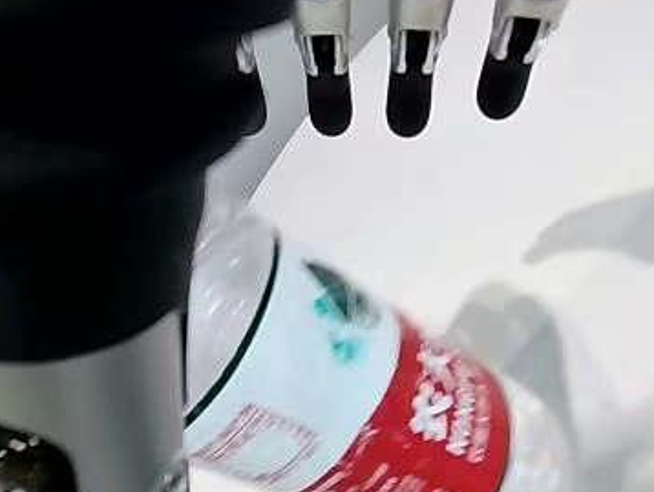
[INFO] more distant: pixel (x=410, y=264) or pixel (x=346, y=452): pixel (x=410, y=264)
[INFO] depth of pixel (x=435, y=423): 5 in
[INFO] lens-to-pixel (x=271, y=191) distance: 22 in
[INFO] depth at pixel (x=198, y=348): 4 in
[INFO] shallower of pixel (x=444, y=385) and pixel (x=550, y=224): pixel (x=444, y=385)
[INFO] estimated 3D distance, pixel (x=410, y=264) to pixel (x=550, y=224): 3 in
